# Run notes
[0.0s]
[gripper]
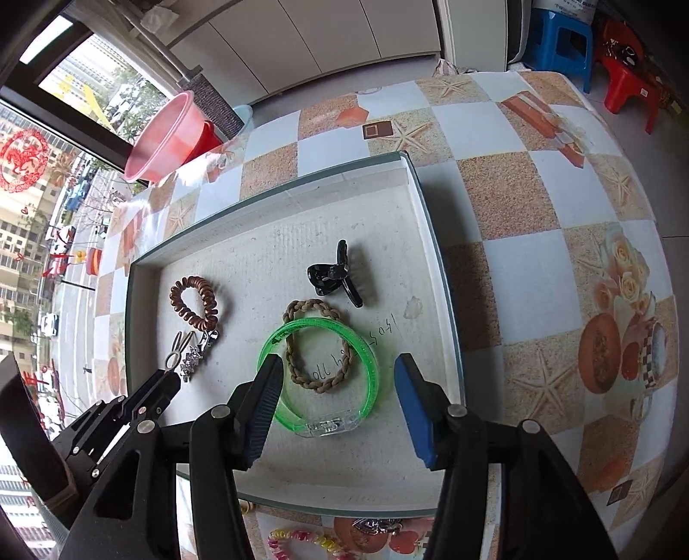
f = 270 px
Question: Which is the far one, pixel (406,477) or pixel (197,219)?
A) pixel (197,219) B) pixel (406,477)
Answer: A

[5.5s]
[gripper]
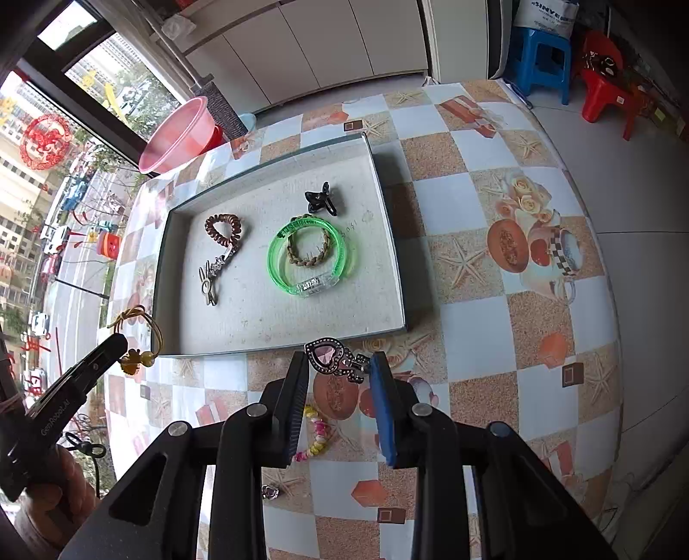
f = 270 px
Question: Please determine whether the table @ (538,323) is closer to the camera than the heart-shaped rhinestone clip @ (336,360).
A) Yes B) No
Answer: B

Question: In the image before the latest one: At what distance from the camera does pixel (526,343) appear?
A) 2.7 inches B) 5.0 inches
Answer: B

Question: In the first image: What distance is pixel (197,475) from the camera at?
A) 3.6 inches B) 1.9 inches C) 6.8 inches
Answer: B

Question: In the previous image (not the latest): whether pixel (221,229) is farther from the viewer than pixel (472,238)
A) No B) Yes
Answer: B

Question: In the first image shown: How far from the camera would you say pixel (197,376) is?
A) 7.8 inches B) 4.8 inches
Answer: A

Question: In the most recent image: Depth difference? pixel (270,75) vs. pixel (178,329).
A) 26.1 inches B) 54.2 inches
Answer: A

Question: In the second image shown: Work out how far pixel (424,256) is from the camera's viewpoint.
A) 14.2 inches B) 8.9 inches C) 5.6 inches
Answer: B

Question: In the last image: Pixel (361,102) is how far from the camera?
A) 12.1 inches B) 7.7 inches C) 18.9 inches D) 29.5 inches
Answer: A

